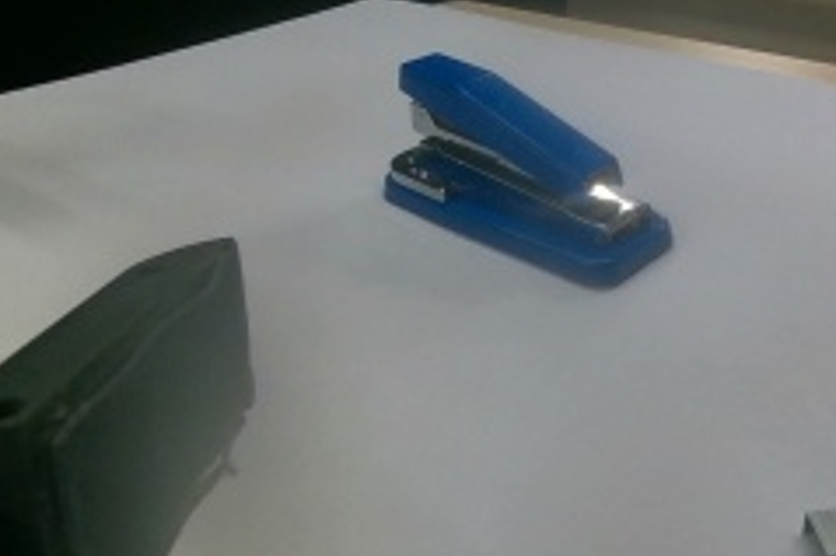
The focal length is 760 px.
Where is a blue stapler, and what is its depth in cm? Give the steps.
Location: (505, 176)
Opposite edges: (496, 248), (552, 116)
Span in pixels = √((552 − 496)² + (248 − 116)²) = 143 px
True span ≈ 5.7 cm
Distance from the camera = focal length × true span ÷ span in pixels = 760 × 5.7 ÷ 143 = 30.3 cm
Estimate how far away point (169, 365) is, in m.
0.073
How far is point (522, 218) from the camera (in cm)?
30.6
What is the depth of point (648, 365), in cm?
24.1
